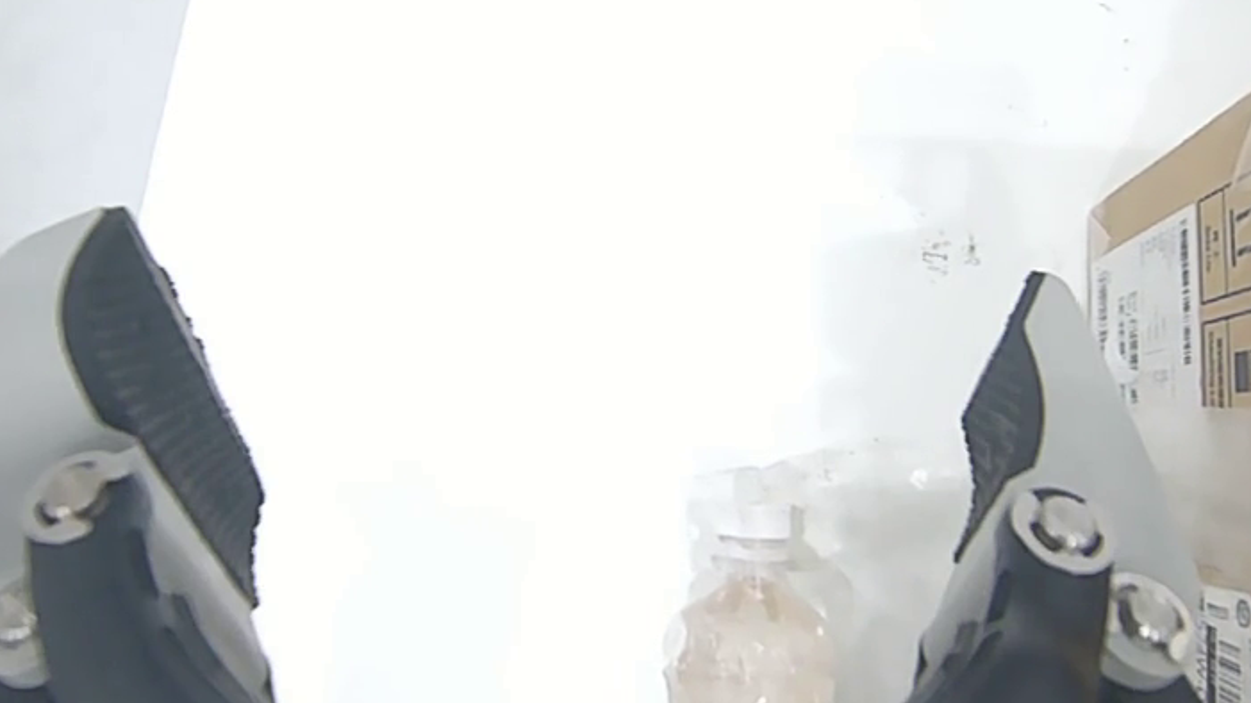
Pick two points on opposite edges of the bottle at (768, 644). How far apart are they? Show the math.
True size ≈ 6.0 cm
Edge pixels: (680, 641), (833, 647)
Size in pixels = sqrt((833 - 680)^2 + (647 - 641)^2) = 153 px
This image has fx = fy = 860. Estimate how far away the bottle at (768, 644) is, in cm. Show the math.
Distance = focal length * true size / size in pixels = 860 * 6.0 / 153 = 33.7 cm
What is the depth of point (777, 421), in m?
0.37
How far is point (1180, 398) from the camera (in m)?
0.26
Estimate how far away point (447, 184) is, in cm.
42.3
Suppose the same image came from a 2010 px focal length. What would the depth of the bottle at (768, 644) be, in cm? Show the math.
Distance = focal length * true size / size in pixels = 2010 * 6.0 / 153 = 78.8 cm
